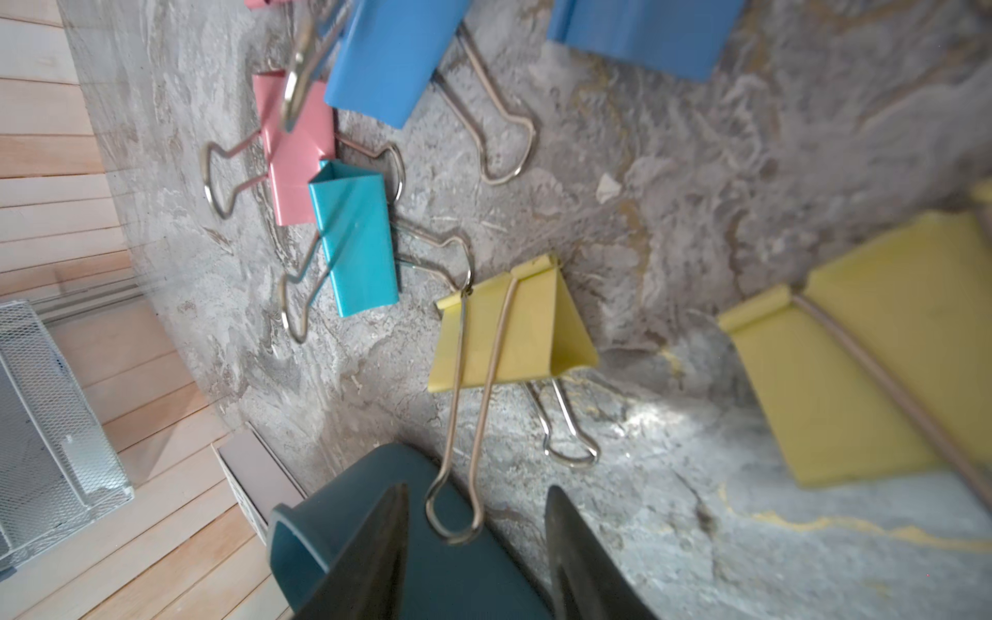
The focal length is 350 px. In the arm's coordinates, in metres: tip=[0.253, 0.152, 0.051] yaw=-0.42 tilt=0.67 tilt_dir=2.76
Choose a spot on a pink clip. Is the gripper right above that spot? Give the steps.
Pink clip: at (293, 156)
Going straight down, the gripper lands at: (548, 416)
Offset right in the image ≈ -0.107 m
Offset up in the image ≈ 0.074 m
Image right, in the arm's axes = (cos(yaw), sin(yaw)) = (cos(-0.42), sin(-0.42)) = (0.913, -0.408)
Image up, in the arm's axes = (-sin(yaw), cos(yaw)) = (0.408, 0.913)
Move = offset right × image right + offset up × image up = -0.107 × (0.913, -0.408) + 0.074 × (0.408, 0.913) = (-0.067, 0.111) m
New position = tip + move = (0.253, 0.152) + (-0.067, 0.111) = (0.186, 0.263) m
Distance to move = √((-0.067)² + 0.111²) = 0.130 m
Lined up (within 0.02 m)? 0.130 ≥ 0.02, so no
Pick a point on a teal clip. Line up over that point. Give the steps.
Teal clip: at (355, 236)
Going straight down, the gripper lands at: (548, 416)
Offset right in the image ≈ -0.075 m
Offset up in the image ≈ 0.050 m
Image right, in the arm's axes = (cos(yaw), sin(yaw)) = (cos(-0.42), sin(-0.42)) = (0.913, -0.408)
Image up, in the arm's axes = (-sin(yaw), cos(yaw)) = (0.408, 0.913)
Move = offset right × image right + offset up × image up = -0.075 × (0.913, -0.408) + 0.050 × (0.408, 0.913) = (-0.048, 0.076) m
New position = tip + move = (0.253, 0.152) + (-0.048, 0.076) = (0.205, 0.228) m
Distance to move = √((-0.048)² + 0.076²) = 0.090 m
Lined up to begin with (within 0.02 m)? 0.090 ≥ 0.02, so no
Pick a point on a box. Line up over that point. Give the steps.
Box: at (300, 536)
Going straight down, the gripper lands at: (548, 416)
Offset right in the image ≈ -0.067 m
Offset up in the image ≈ -0.051 m
Image right, in the arm's axes = (cos(yaw), sin(yaw)) = (cos(-0.42), sin(-0.42)) = (0.913, -0.408)
Image up, in the arm's axes = (-sin(yaw), cos(yaw)) = (0.408, 0.913)
Move = offset right × image right + offset up × image up = -0.067 × (0.913, -0.408) + (-0.051) × (0.408, 0.913) = (-0.082, -0.019) m
New position = tip + move = (0.253, 0.152) + (-0.082, -0.019) = (0.171, 0.133) m
Distance to move = √((-0.082)² + (-0.019)²) = 0.084 m
Lined up to begin with (within 0.02 m)? 0.084 ≥ 0.02, so no
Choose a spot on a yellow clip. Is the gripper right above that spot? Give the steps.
Yellow clip: at (515, 326)
Going straight down, the gripper lands at: (548, 416)
Offset right in the image ≈ -0.006 m
Offset up in the image ≈ 0.039 m
Image right, in the arm's axes = (cos(yaw), sin(yaw)) = (cos(-0.42), sin(-0.42)) = (0.913, -0.408)
Image up, in the arm's axes = (-sin(yaw), cos(yaw)) = (0.408, 0.913)
Move = offset right × image right + offset up × image up = -0.006 × (0.913, -0.408) + 0.039 × (0.408, 0.913) = (0.010, 0.038) m
New position = tip + move = (0.253, 0.152) + (0.010, 0.038) = (0.263, 0.190) m
Distance to move = √(0.010² + 0.038²) = 0.039 m
Lined up (within 0.02 m)? 0.039 ≥ 0.02, so no
